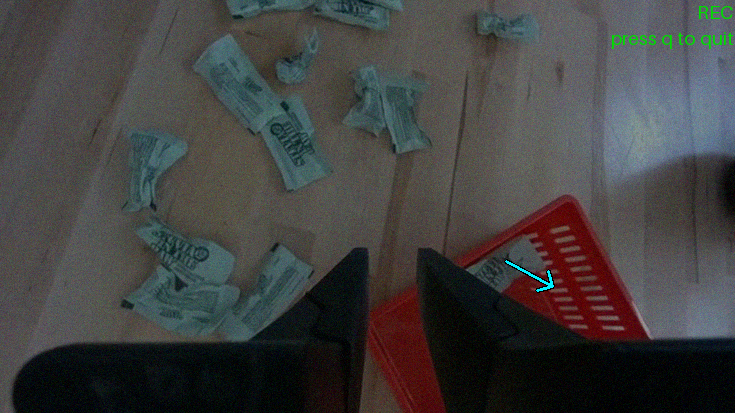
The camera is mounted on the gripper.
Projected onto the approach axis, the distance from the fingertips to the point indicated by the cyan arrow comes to 0.128 m.
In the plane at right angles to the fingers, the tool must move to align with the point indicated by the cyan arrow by 0.119 m to the right and 0.089 m down.
